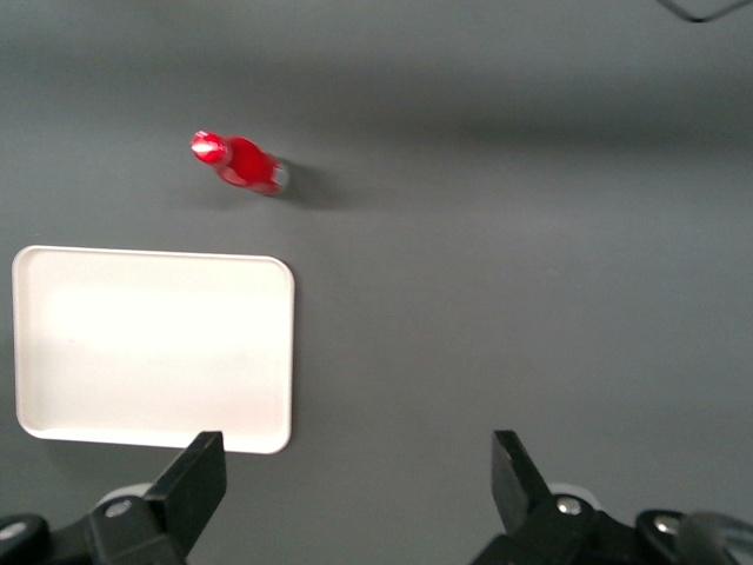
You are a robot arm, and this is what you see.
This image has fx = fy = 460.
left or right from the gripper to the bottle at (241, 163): left
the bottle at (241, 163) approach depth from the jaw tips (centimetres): 32.3
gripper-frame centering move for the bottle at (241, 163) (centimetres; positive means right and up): [-13.4, 13.5]
